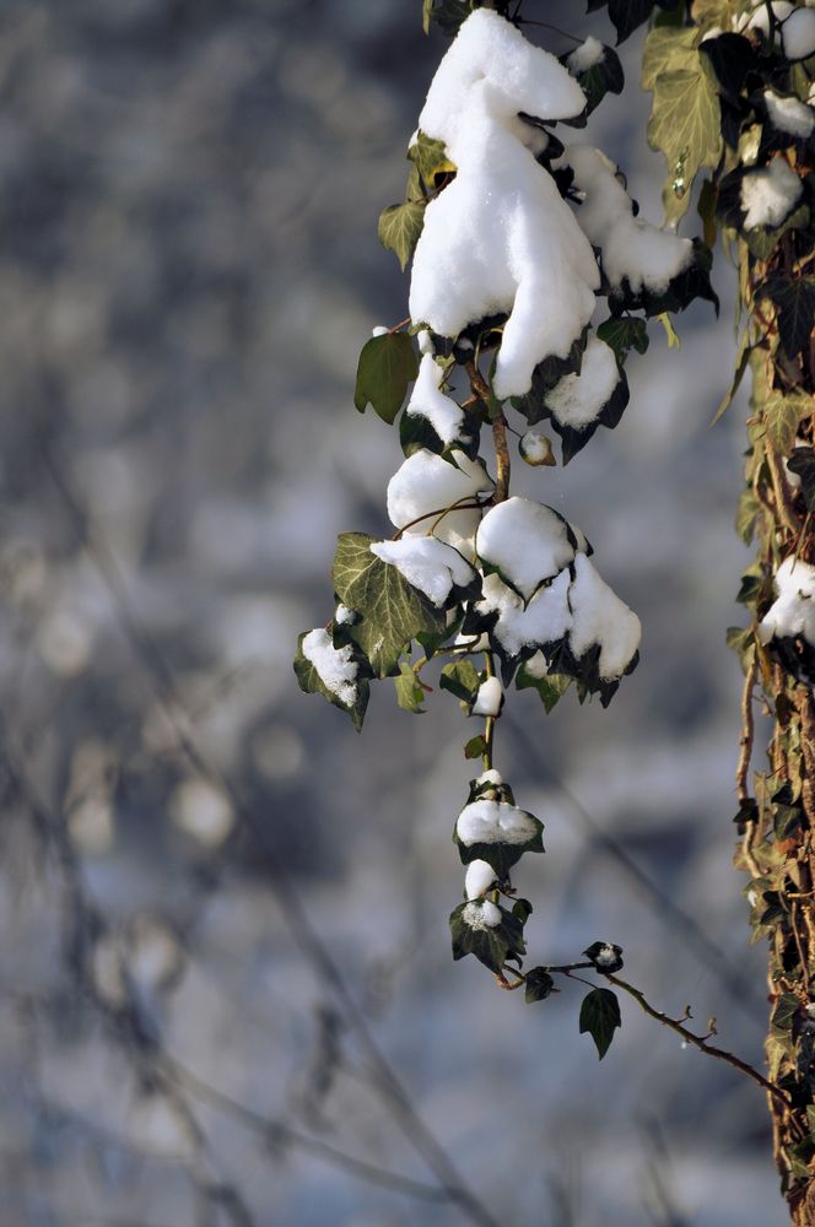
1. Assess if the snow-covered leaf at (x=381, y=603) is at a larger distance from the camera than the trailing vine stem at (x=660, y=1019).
no
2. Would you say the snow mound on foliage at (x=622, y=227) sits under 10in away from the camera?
no
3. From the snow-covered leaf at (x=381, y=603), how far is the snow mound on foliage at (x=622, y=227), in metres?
0.194m
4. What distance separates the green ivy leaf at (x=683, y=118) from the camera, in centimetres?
73.5cm
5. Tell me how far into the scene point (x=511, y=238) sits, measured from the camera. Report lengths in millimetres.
686mm
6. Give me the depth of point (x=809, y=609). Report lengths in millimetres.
794mm
